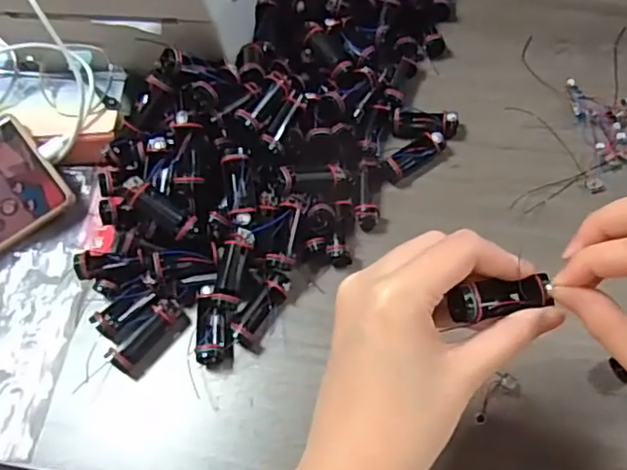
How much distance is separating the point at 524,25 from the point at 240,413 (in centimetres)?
36.6

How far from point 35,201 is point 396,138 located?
0.25 meters

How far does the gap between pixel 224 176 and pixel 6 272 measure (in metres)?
0.16

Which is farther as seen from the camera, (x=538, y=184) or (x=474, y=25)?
(x=474, y=25)

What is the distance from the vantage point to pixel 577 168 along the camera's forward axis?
0.41 m

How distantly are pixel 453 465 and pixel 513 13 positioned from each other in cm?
36.0

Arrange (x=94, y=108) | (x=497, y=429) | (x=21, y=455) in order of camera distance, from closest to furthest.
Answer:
1. (x=497, y=429)
2. (x=21, y=455)
3. (x=94, y=108)

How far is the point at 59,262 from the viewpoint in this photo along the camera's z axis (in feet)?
1.43

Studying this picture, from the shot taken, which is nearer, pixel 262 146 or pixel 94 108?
pixel 262 146

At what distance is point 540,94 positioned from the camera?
17.42 inches

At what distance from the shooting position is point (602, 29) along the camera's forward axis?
1.539 feet

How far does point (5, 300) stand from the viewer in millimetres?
427

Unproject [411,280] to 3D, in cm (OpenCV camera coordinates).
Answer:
(3.9, 1.8, 23.8)

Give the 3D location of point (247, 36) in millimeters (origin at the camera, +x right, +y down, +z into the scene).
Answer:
(-46, -148, 469)

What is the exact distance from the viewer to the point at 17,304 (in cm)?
42.5

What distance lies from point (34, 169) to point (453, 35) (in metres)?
0.32

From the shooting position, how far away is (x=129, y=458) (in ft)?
1.20

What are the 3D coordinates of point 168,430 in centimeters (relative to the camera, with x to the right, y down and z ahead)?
(-8.2, 11.3, 37.2)

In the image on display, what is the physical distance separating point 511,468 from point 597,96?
27.5 cm

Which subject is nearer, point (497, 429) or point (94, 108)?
point (497, 429)

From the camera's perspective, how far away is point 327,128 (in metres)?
0.41

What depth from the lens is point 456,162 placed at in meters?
0.43

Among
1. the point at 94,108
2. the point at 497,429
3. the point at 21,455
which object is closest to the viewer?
the point at 497,429
